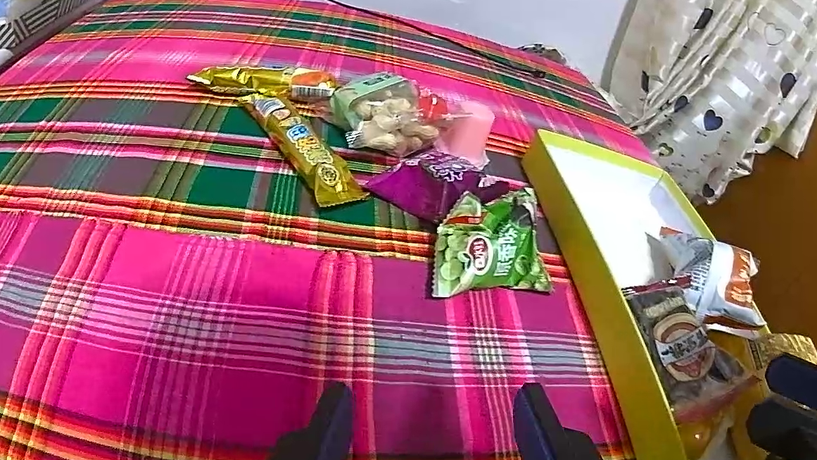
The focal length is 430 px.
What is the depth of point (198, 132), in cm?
25.1
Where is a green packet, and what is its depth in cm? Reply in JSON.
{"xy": [485, 245], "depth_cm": 21.4}
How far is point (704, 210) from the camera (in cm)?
100.3
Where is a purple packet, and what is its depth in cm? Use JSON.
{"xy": [431, 181], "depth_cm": 23.1}
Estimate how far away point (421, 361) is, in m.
0.194
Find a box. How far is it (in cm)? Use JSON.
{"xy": [602, 200], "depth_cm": 33.6}
